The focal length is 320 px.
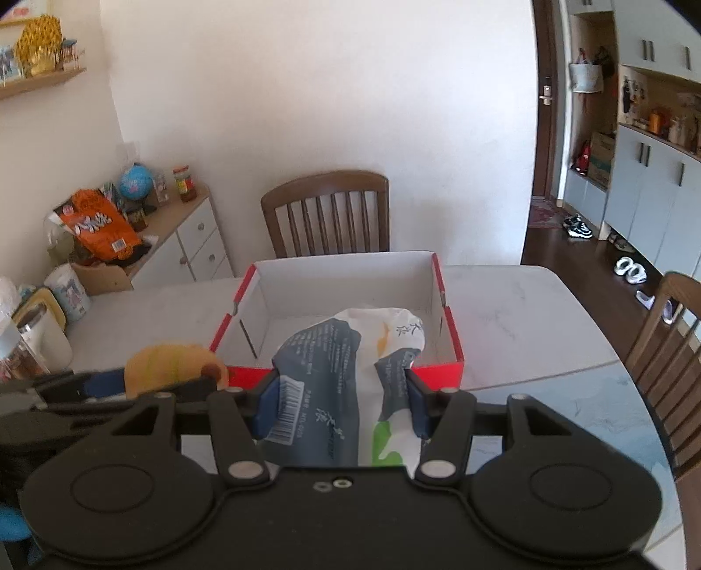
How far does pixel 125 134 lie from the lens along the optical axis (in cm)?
97.9

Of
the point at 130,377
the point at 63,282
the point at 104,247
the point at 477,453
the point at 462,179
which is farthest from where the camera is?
the point at 462,179

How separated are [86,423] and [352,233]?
116.8cm

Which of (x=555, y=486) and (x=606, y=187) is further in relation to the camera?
(x=606, y=187)

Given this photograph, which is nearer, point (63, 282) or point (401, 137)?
point (63, 282)

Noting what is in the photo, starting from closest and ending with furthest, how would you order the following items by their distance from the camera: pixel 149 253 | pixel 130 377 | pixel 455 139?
1. pixel 130 377
2. pixel 149 253
3. pixel 455 139

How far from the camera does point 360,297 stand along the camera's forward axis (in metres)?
0.510

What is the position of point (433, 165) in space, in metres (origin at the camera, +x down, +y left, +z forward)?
(-0.487, -0.329, 1.084)

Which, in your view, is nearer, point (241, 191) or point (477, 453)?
point (477, 453)

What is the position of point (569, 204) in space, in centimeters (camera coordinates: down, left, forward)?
(-85.4, -203.7, 232.2)

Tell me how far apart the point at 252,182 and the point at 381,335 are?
114.1 centimetres

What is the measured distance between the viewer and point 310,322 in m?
0.527

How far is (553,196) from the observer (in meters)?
2.525

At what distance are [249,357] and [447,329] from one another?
0.274 metres

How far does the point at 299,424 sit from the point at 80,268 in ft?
2.844

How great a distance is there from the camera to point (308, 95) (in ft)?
3.093

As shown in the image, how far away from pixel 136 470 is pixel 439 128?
1200 millimetres

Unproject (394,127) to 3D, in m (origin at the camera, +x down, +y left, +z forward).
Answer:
(-0.593, -0.176, 1.007)

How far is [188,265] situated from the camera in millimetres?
993

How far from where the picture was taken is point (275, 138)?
1038mm

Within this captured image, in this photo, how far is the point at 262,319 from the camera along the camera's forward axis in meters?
0.506

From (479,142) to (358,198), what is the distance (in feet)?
1.656

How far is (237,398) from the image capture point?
97mm
